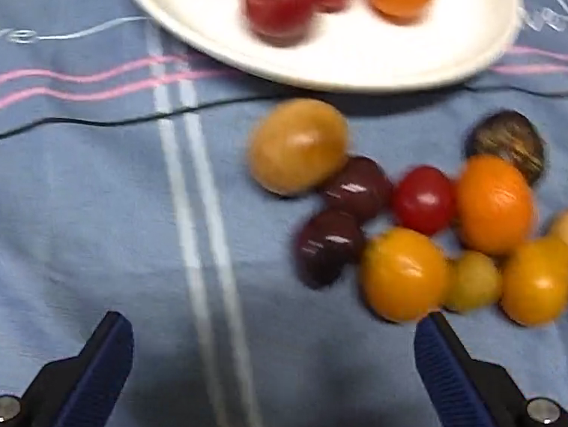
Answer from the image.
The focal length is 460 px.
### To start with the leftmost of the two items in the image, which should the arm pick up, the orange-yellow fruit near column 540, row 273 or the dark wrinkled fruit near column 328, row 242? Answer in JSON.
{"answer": "the dark wrinkled fruit"}

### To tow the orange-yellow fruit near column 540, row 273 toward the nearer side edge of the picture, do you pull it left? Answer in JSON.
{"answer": "no"}

